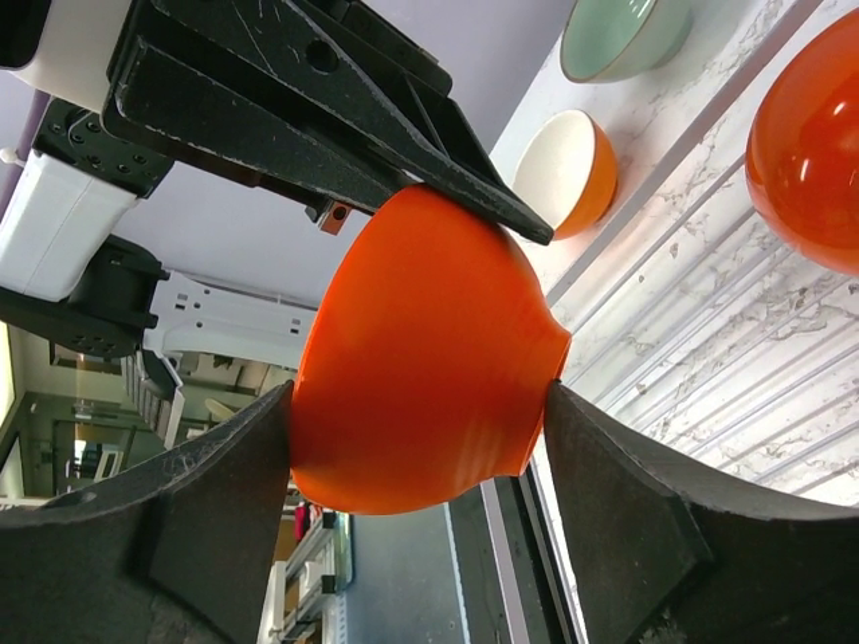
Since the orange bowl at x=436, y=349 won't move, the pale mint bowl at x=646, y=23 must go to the left in the image to meet it.
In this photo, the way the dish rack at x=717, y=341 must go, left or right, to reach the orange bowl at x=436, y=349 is left.
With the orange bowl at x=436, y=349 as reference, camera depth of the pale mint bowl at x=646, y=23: farther.
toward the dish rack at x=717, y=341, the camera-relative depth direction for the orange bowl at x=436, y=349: farther
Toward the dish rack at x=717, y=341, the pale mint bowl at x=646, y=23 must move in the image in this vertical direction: down.
